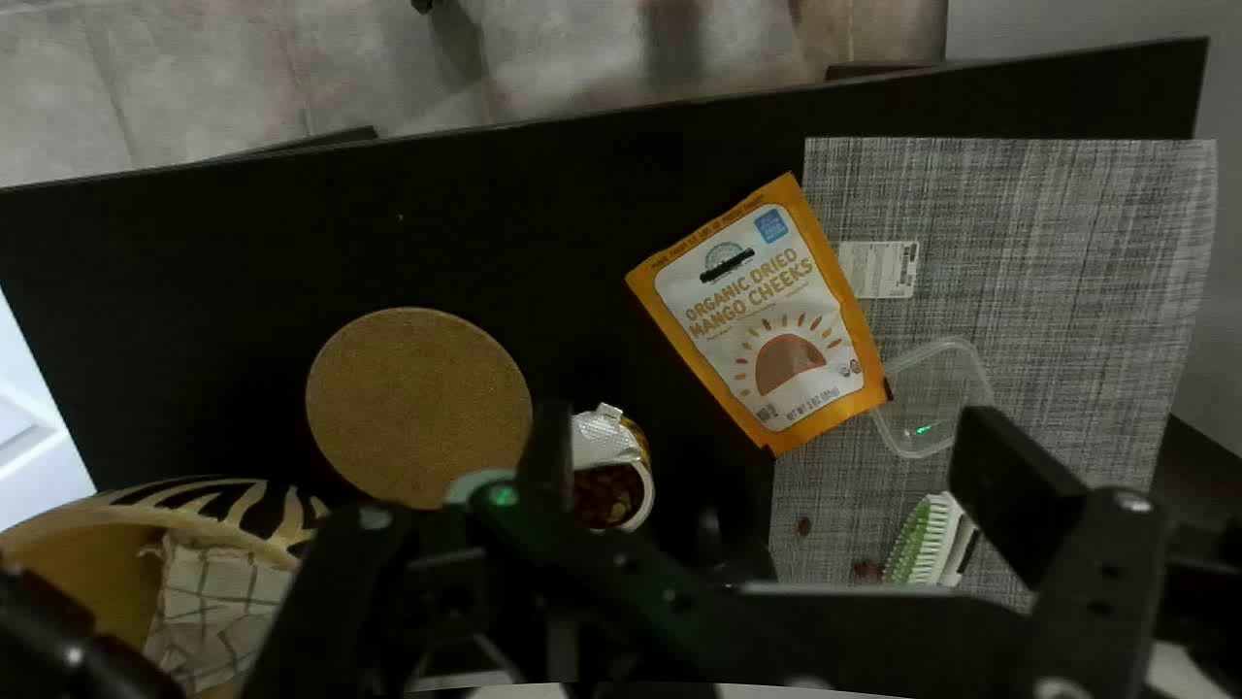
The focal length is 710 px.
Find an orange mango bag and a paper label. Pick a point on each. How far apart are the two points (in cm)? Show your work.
Orange mango bag: pixel (767, 312), depth ≈ 53.9 cm
Paper label: pixel (880, 271), depth ≈ 54.7 cm
Gap in the image plane ≈ 9.4 cm
Depth gap = 54.7 - 53.9 = 0.8 cm
Distance = √(gap in the image plane² + depth gap²) = √(9.4² + 0.8²) = 9.4 cm
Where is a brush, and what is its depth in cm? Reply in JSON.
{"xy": [932, 539], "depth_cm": 60.3}
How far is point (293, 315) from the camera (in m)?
0.557
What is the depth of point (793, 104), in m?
0.503
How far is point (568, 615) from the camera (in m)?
0.094
